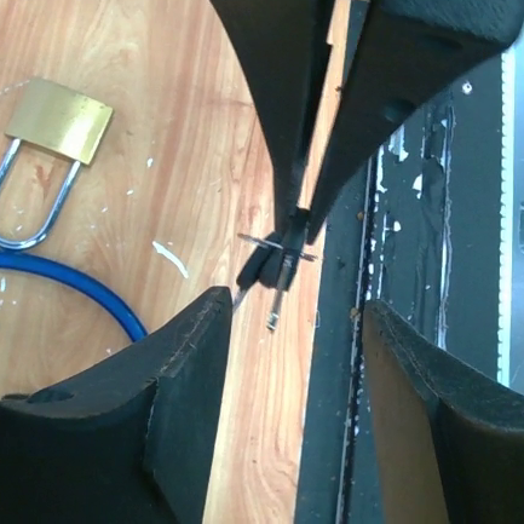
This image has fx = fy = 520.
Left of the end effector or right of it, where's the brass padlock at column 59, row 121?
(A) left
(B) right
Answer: (A)
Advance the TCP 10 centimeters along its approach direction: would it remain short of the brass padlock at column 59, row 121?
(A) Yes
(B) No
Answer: (A)
